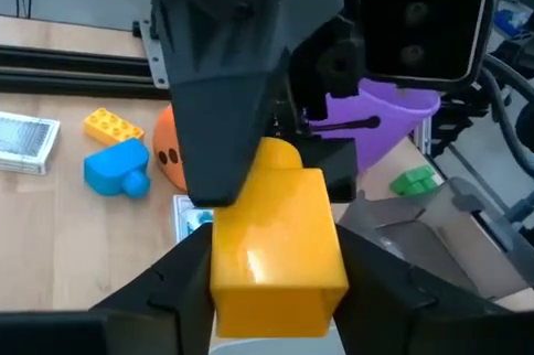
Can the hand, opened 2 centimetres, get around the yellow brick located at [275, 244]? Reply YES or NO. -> NO.
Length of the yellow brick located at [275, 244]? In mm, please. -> Around 57 millimetres.
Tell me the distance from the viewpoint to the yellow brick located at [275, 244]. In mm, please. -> Around 87 millimetres.
